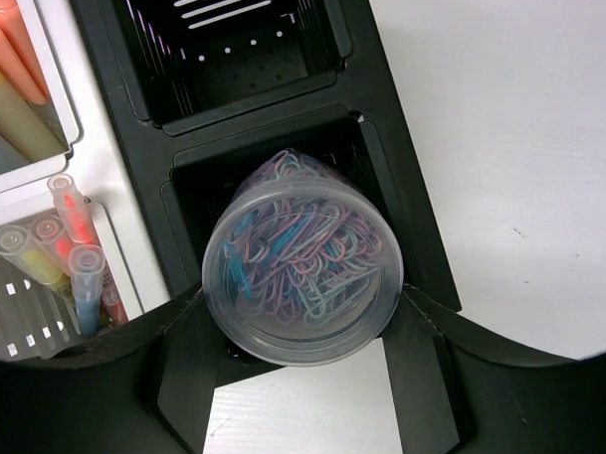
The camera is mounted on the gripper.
1. What's the camera's distance to the point at (511, 267)? In mm, please. A rough figure will do. Leave out the unit.
281
2. Quick one: depth of the point at (82, 165)? In mm, please. A rough figure will do. Leave out the unit.
148
3. Estimate how far from the lens the point at (41, 345) is. In mm, please. A rough figure will do. Leave out the unit.
203
4. How far does the camera sit from the point at (86, 192)? In mm, please. A rough figure will do. Leave out the unit.
148
